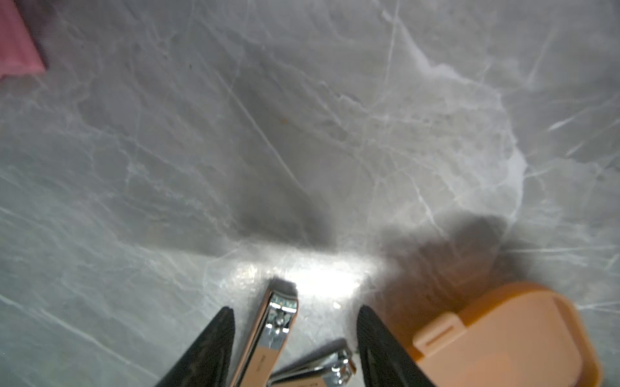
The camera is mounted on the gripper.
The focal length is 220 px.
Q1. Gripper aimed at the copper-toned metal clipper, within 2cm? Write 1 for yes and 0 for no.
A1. 0

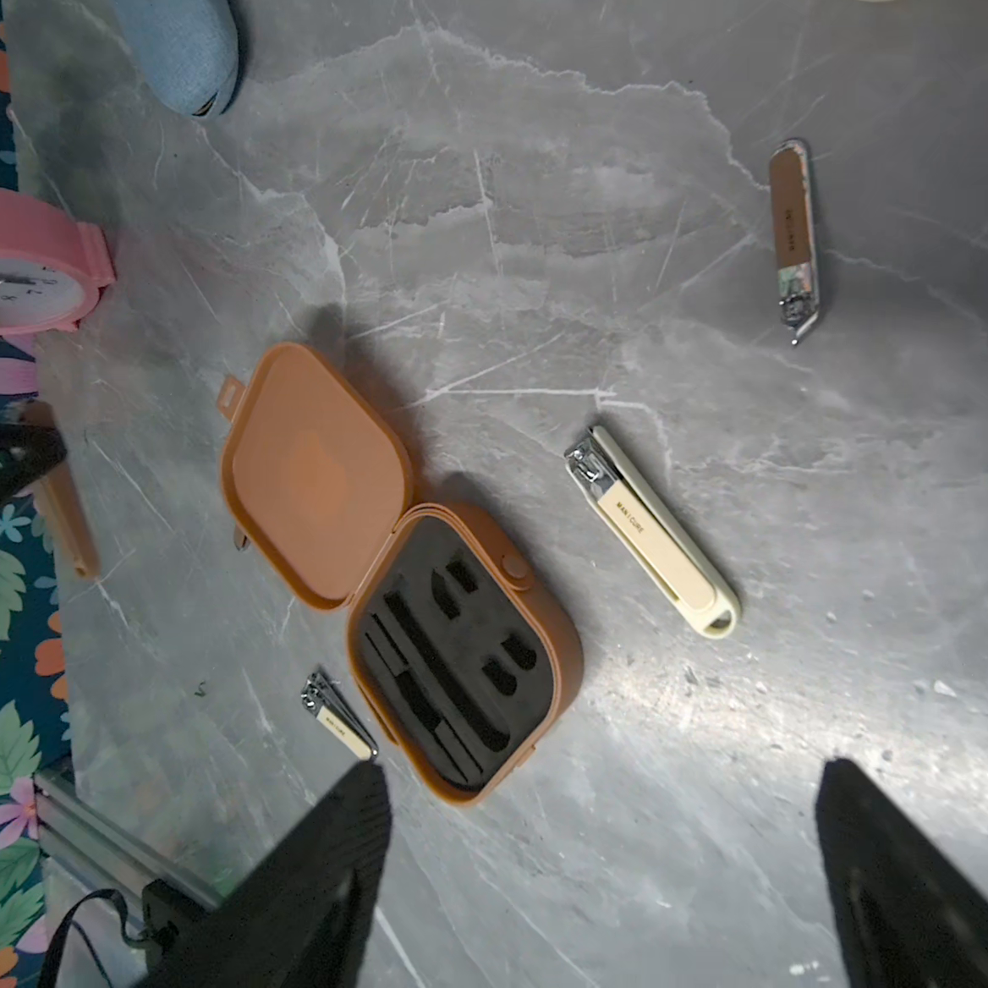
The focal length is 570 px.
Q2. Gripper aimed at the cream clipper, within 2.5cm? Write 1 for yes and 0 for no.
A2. 0

